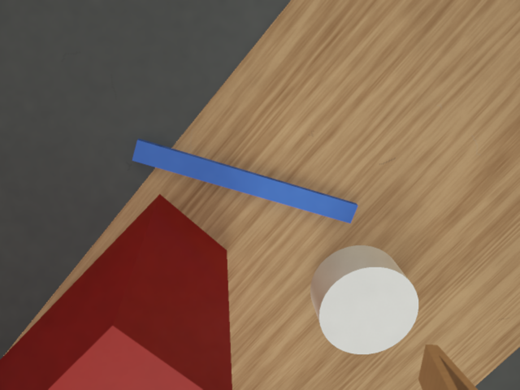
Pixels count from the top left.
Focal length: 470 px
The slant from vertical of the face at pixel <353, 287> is 90 degrees.
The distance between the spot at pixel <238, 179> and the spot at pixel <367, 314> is 9.3 centimetres.
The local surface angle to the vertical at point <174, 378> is 90 degrees.
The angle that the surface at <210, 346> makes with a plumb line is 0 degrees.
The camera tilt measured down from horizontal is 70 degrees.
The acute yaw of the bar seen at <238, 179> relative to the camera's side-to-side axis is 19 degrees.
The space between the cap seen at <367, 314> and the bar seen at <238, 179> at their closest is 1.5 centimetres.
